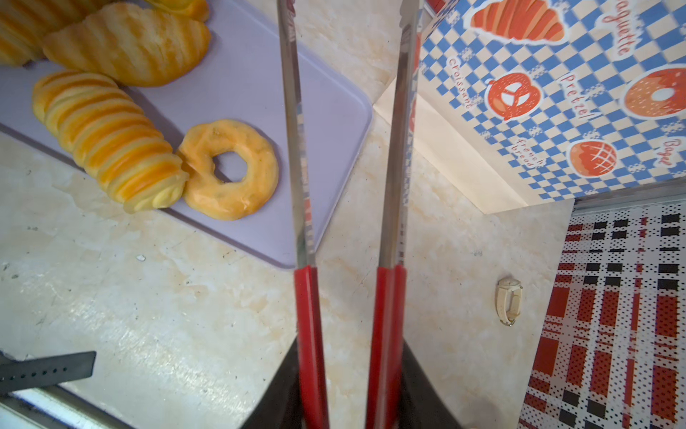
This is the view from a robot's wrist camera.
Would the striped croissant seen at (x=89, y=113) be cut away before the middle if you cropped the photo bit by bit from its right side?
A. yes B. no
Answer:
B.
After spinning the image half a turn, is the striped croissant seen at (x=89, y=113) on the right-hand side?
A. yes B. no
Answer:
A.
